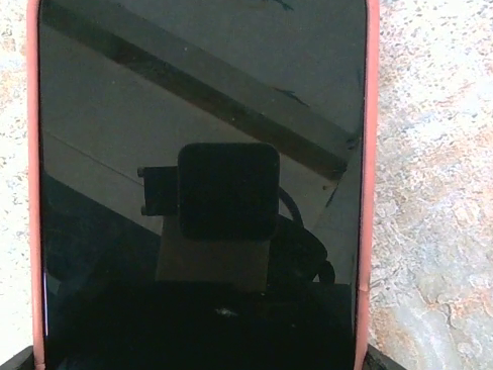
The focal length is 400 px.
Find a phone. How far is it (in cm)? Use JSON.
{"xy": [202, 109], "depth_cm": 8.3}
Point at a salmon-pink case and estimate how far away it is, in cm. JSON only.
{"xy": [38, 357], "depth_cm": 8.8}
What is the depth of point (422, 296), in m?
0.095
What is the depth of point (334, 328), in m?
0.084
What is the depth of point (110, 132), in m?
0.085
